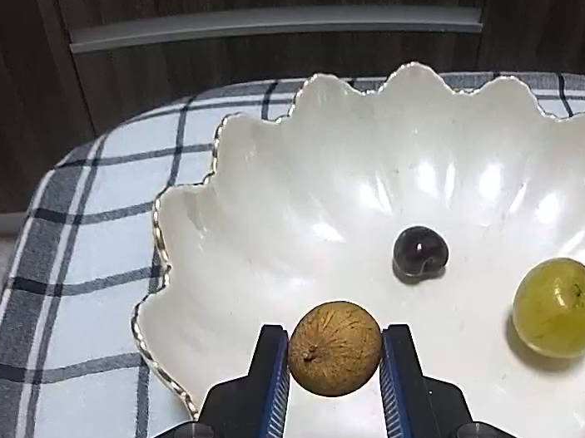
Out of the green grape at (559, 307) and the dark cherry at (419, 254), the wider one in real life is the green grape.
Compared with the green grape at (559, 307), the white scalloped bowl at (255, 211) sits to the left in the photo.
Carrying the white scalloped bowl at (255, 211) to the dark cherry at (419, 254) means a horizontal move to the right in the frame.
In image terms, the vertical direction the green grape at (559, 307) must move to reach the white scalloped bowl at (255, 211) is up.
Which way the brown longan at (334, 348) moves to reach the green grape at (559, 307), left or right in the image: right.
